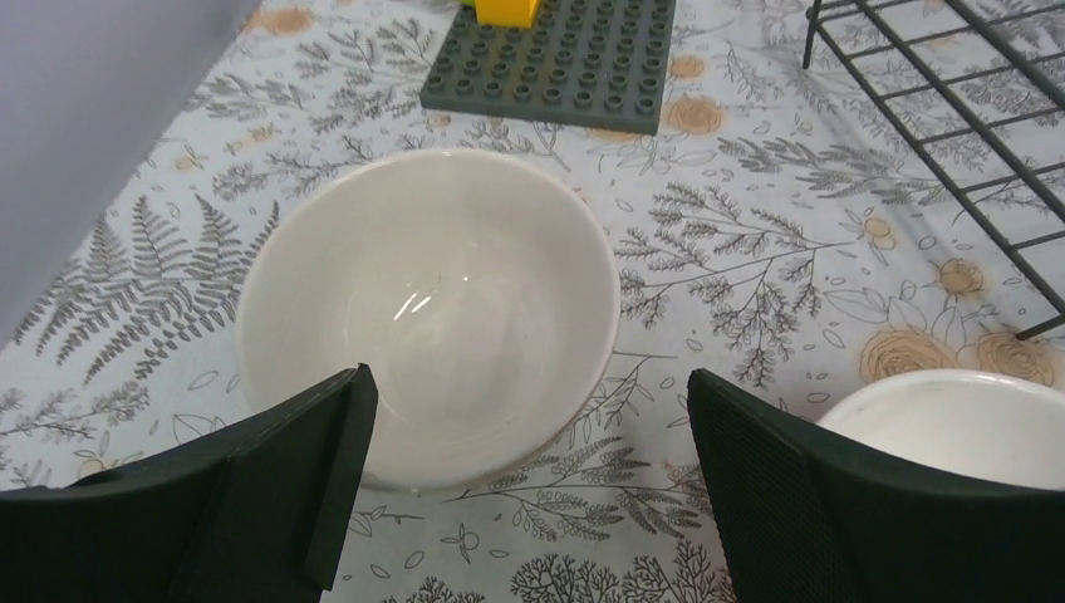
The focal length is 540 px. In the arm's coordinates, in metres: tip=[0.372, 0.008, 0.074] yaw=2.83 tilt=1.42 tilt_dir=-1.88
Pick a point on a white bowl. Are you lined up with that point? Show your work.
White bowl: pixel (433, 275)
Spot straight below the gripper: (534, 443)
Error right in the image ≈ -0.040 m
Error up in the image ≈ 0.062 m
Image right, in the arm's axes = (cos(yaw), sin(yaw)) = (cos(2.83), sin(2.83)) = (-0.952, 0.307)
Image up, in the arm's axes = (-sin(yaw), cos(yaw)) = (-0.307, -0.952)
Move = error right × image right + error up × image up = -0.040 × (-0.952, 0.307) + 0.062 × (-0.307, -0.952) = (0.019, -0.071) m
Goal = tip + move = (0.372, 0.008) + (0.019, -0.071) = (0.391, -0.063) m
Length of the move = √(0.019² + (-0.071)²) = 0.073 m
Lined up (within 0.02 m)? 0.073 ≥ 0.02, so no
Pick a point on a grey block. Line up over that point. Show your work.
Grey block: pixel (570, 72)
Spot straight below the gripper: (534, 443)
Error right in the image ≈ 0.020 m
Error up in the image ≈ 0.200 m
Image right, in the arm's axes = (cos(yaw), sin(yaw)) = (cos(2.83), sin(2.83)) = (-0.952, 0.307)
Image up, in the arm's axes = (-sin(yaw), cos(yaw)) = (-0.307, -0.952)
Move = error right × image right + error up × image up = 0.020 × (-0.952, 0.307) + 0.200 × (-0.307, -0.952) = (-0.080, -0.184) m
Goal = tip + move = (0.372, 0.008) + (-0.080, -0.184) = (0.292, -0.176) m
Length of the move = √((-0.080)² + (-0.184)²) = 0.201 m
Lined up before moving (within 0.02 m)? 0.201 ≥ 0.02, so no
